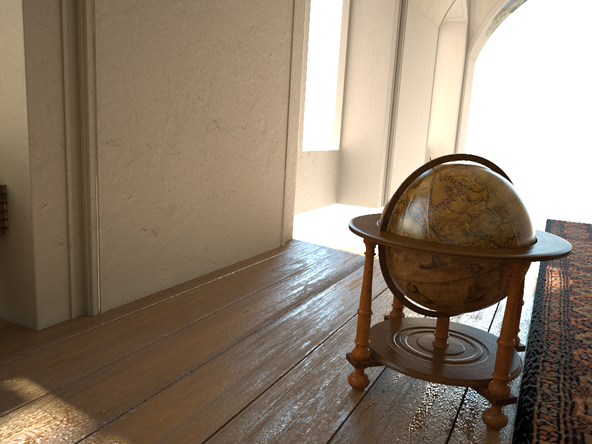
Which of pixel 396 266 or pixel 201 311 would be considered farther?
pixel 201 311

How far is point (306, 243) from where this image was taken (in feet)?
23.0

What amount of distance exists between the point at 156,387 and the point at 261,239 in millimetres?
3389

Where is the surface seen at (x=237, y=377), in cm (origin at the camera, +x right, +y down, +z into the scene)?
(-36, 90, 318)

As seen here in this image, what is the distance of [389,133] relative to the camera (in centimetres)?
1065

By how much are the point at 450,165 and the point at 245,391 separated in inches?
70.2

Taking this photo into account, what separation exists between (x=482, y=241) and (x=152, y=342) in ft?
7.59

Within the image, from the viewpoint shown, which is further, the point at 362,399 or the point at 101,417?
the point at 362,399

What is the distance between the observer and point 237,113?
542 cm

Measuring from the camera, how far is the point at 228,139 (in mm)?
5336

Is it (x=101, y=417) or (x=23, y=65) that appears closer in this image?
(x=101, y=417)

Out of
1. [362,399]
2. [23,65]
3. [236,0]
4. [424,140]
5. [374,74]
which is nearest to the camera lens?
[362,399]

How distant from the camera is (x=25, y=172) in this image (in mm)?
3496

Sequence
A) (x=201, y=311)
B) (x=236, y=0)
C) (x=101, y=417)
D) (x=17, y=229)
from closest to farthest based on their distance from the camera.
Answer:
(x=101, y=417), (x=17, y=229), (x=201, y=311), (x=236, y=0)

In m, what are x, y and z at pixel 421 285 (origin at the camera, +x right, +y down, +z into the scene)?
(0.70, 0.30, 2.86)

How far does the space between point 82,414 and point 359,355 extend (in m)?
1.55

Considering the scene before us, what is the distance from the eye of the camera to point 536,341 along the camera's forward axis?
13.0 ft

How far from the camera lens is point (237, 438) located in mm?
2566

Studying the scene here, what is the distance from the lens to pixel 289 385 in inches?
123

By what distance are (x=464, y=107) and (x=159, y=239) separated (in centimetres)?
1553

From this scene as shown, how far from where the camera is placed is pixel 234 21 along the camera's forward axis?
5.15m

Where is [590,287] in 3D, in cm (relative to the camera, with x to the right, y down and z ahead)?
(320, 60, 557)

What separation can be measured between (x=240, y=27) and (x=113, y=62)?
180 cm
